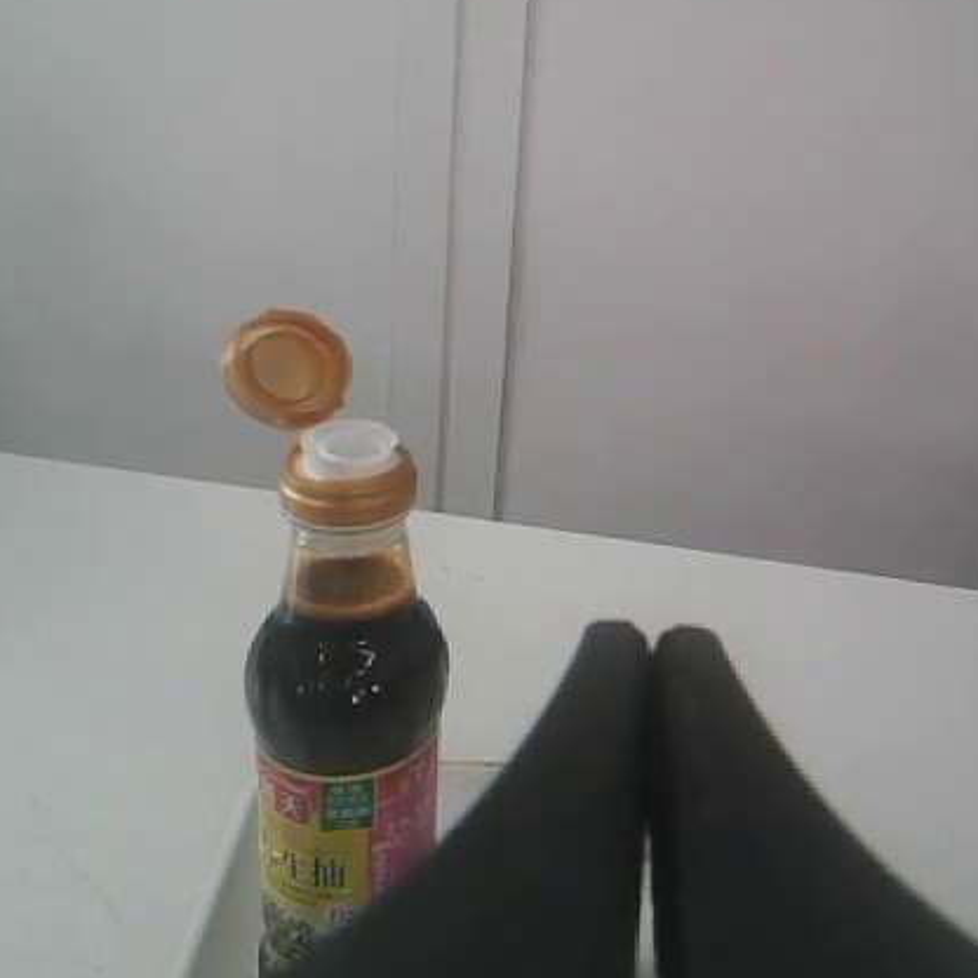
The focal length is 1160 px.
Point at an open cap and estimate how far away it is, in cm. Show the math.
Position in the image: (287, 370)
Edge pixels: (243, 325), (333, 414)
Size in pixels = √((333 − 243)² + (414 − 325)²) = 127 px
Physical size ≈ 3.9 cm
Depth = focal length × physical size ÷ size in pixels = 1160 × 3.9 ÷ 127 = 35.6 cm
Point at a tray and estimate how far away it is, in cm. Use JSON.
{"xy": [219, 927], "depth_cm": 47.0}
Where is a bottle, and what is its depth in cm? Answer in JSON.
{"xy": [342, 715], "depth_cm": 36.5}
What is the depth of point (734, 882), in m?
0.07
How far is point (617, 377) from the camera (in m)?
1.20
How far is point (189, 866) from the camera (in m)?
0.50
